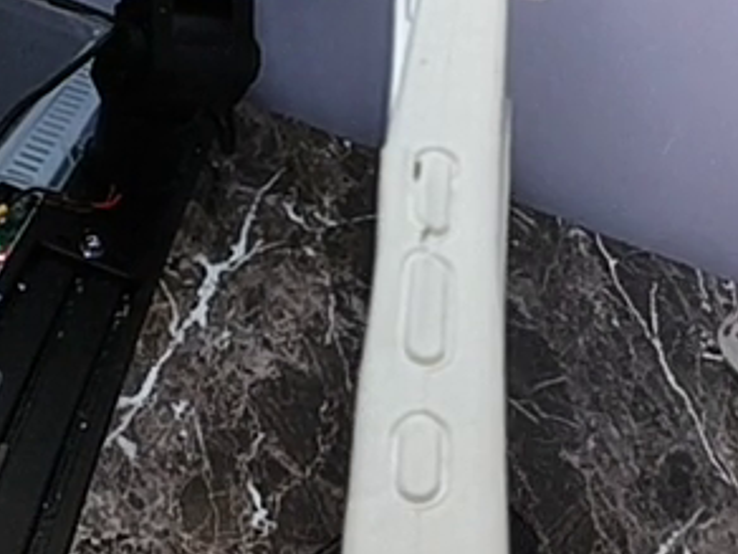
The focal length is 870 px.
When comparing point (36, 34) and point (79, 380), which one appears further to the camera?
point (36, 34)

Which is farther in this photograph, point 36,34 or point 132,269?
point 36,34

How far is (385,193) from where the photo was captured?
81mm

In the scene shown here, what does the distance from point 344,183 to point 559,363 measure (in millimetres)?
216

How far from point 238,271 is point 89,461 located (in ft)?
0.600

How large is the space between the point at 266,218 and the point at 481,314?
0.538 meters

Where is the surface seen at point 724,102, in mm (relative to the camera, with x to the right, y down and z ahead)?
(333, -158, 753)

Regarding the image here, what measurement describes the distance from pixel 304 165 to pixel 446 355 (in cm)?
61.4

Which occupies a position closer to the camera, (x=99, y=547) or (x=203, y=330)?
(x=99, y=547)

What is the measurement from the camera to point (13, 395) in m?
0.411

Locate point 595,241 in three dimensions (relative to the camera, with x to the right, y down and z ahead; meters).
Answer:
(0.204, -0.030, 0.766)

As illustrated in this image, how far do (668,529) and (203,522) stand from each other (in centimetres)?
29.6

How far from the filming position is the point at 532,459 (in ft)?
1.734

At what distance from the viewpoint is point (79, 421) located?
0.421m

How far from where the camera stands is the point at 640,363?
0.650 meters

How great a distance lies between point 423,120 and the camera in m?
0.087

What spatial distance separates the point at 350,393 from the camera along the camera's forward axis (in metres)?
0.515

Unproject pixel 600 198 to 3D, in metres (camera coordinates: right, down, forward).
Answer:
(0.224, -0.074, 0.816)

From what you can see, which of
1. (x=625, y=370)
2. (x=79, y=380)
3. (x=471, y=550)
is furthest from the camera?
(x=625, y=370)

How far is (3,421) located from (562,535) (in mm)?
314

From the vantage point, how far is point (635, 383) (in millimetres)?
626

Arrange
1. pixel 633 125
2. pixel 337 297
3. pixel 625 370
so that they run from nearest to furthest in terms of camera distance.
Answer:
pixel 337 297 < pixel 625 370 < pixel 633 125

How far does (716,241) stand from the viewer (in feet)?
2.795
